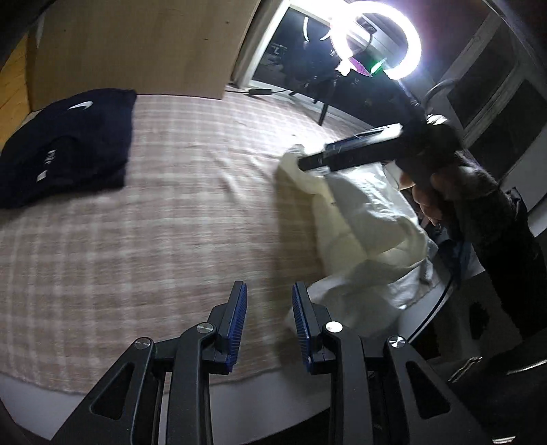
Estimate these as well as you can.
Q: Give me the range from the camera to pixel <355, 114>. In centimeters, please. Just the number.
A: 77.1
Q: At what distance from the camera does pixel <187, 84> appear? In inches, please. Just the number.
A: 15.1
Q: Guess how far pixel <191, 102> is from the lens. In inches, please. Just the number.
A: 15.2
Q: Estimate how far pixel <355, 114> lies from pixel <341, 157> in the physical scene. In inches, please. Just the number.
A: 32.5
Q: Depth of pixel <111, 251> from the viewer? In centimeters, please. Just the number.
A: 18.4
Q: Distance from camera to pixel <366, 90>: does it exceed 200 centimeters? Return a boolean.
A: False
